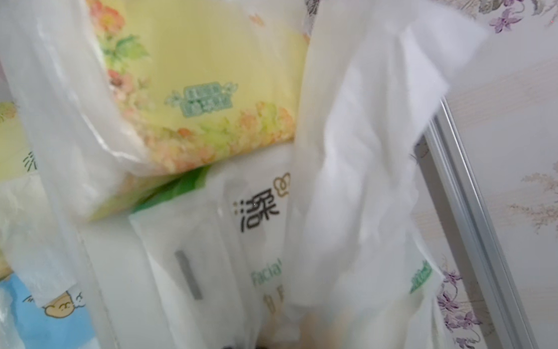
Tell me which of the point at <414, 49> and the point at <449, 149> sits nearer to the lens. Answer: the point at <414, 49>
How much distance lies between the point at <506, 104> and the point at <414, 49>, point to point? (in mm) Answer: approximately 406 millimeters
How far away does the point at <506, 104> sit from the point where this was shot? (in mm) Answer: approximately 425 millimeters
